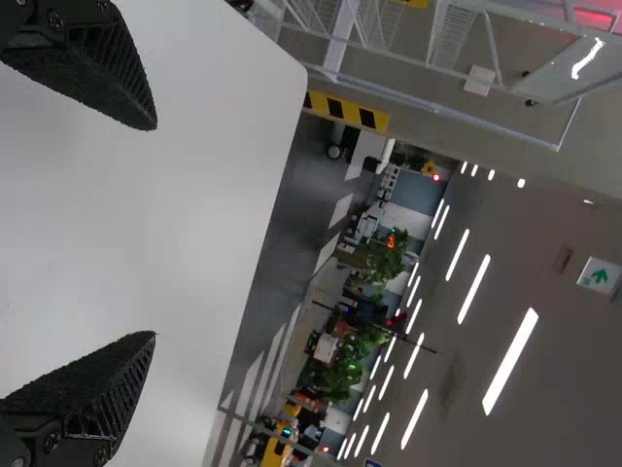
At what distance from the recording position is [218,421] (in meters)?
4.23

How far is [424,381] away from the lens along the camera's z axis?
24.128 feet

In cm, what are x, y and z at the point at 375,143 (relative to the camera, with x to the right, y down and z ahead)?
(74.8, -98.9, 437.9)

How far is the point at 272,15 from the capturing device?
1677mm

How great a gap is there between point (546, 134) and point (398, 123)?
711mm

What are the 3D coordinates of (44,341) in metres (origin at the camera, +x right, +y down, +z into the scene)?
(-0.183, 0.077, 0.260)

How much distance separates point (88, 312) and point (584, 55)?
50.32 inches

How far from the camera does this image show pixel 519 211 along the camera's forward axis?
18.315ft

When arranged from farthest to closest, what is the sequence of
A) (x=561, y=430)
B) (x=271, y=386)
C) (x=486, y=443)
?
(x=271, y=386) > (x=486, y=443) > (x=561, y=430)

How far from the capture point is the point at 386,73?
1999mm

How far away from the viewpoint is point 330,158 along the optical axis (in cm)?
470.9

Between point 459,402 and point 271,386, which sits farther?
point 271,386

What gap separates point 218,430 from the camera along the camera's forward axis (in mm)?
4401

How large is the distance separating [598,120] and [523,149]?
0.34 metres

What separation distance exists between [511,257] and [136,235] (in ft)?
18.72

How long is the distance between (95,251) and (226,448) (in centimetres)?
585.1

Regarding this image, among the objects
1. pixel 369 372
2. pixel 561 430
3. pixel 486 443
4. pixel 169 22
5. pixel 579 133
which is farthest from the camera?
pixel 369 372

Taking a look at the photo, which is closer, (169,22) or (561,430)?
(169,22)

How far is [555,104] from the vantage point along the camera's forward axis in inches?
57.81

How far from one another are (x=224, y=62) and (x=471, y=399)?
5435 millimetres

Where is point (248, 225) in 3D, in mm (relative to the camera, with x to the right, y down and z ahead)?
(-89, -7, 551)

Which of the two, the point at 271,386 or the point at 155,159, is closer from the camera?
the point at 155,159

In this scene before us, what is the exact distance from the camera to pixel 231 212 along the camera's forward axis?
485mm
